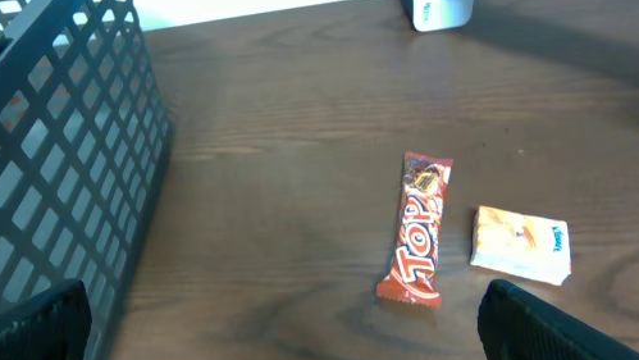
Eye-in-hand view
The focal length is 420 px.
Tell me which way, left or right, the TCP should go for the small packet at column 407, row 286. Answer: Right
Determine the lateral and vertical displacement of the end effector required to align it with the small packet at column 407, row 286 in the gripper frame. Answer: Right by 4.4 inches / down by 7.5 inches
